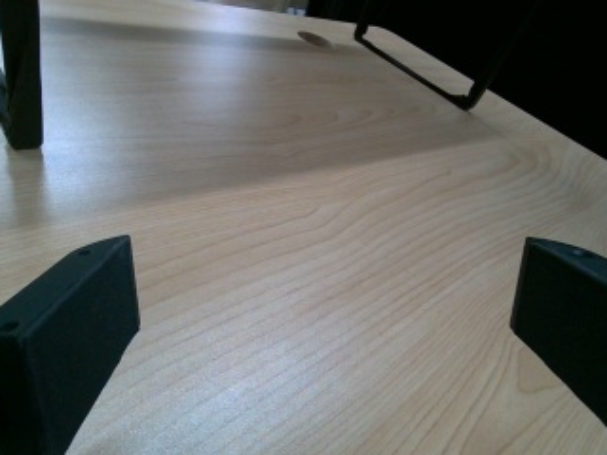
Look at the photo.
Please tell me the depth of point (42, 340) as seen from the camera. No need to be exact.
It's roughly 6 centimetres from the lens.
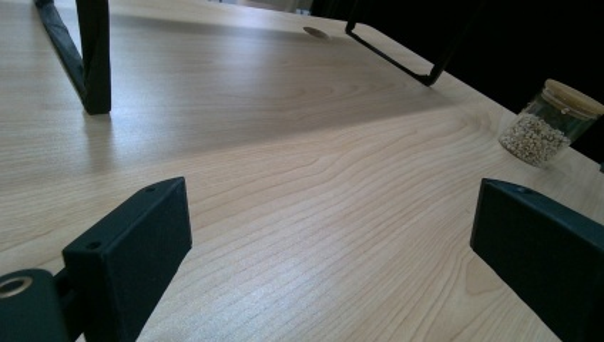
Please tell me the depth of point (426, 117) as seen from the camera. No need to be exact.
It's roughly 48 centimetres from the lens.
